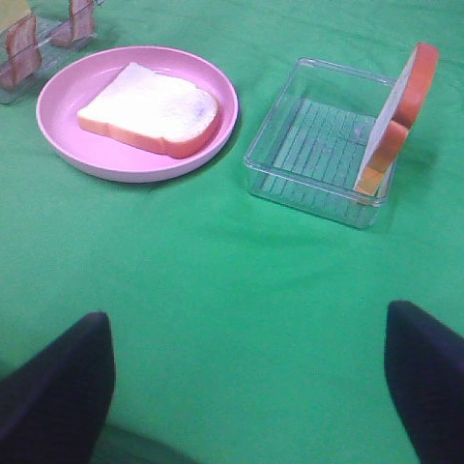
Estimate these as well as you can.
In a list sorted by increasing x-coordinate, would an object exactly at the image centre come after or before the plate at <101, 157>? Return JSON.
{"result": "after"}
When the plate at <101, 157> is dragged toward the photo's centre, which side of it trails, left or right? Return JSON.
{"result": "left"}
